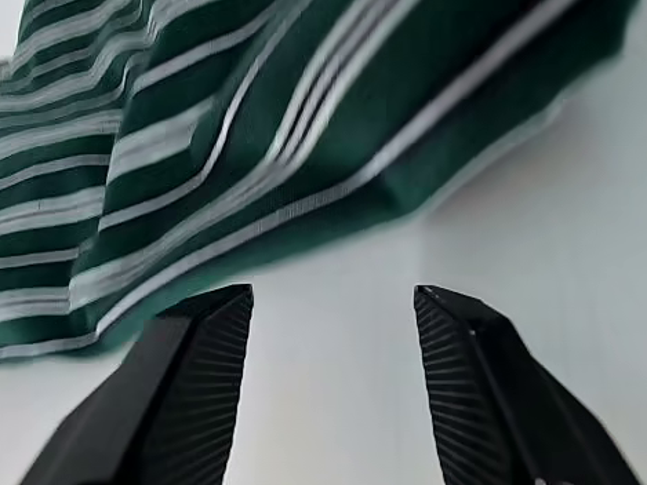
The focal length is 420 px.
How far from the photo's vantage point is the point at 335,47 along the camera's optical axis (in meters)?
0.12

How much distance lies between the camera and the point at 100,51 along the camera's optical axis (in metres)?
0.24

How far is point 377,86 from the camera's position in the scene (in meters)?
0.12

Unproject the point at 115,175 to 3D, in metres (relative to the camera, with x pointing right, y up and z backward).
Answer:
(-0.080, 0.025, -0.168)

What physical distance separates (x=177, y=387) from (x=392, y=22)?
0.10 meters

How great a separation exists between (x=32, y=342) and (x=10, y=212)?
0.215 ft

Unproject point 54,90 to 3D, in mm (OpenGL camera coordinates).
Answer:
(-150, 84, -250)

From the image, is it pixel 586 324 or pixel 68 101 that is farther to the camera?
pixel 68 101

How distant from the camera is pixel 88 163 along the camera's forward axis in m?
0.21

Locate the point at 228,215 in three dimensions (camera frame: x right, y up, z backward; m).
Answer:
(-0.032, 0.009, -0.142)

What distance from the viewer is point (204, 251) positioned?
0.15 metres

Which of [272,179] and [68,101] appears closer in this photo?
[272,179]

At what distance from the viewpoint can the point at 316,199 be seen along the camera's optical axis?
0.432ft

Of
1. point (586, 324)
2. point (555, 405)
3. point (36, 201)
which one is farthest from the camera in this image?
point (36, 201)

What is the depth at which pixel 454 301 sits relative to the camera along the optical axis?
77 millimetres

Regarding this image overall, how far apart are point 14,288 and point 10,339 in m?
0.02

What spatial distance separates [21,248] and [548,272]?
0.738 feet

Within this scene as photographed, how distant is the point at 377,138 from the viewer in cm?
11.9

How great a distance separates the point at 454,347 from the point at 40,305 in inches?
7.75

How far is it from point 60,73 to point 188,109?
148 millimetres

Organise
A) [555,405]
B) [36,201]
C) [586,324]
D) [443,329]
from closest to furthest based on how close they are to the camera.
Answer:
1. [555,405]
2. [443,329]
3. [586,324]
4. [36,201]

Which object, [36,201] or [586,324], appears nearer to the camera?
[586,324]

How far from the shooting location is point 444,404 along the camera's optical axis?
0.248 ft
